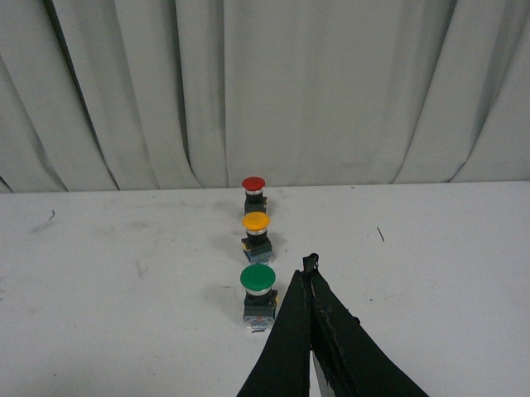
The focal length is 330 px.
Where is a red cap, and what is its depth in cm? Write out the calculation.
Location: (252, 184)
Opposite edges: (242, 183), (264, 183)
Apparent size = 264 - 242 = 22 px
True size ≈ 3.6 cm
Distance from the camera = focal length * true size / apparent size = 330 * 3.6 / 22 = 54.0 cm
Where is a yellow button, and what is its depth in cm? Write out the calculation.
Location: (254, 221)
Opposite edges: (242, 221), (269, 221)
Apparent size = 269 - 242 = 27 px
True size ≈ 3.7 cm
Distance from the camera = focal length * true size / apparent size = 330 * 3.7 / 27 = 45.2 cm
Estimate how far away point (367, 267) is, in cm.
47.1
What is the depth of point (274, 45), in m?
0.50
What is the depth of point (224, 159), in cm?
62.8
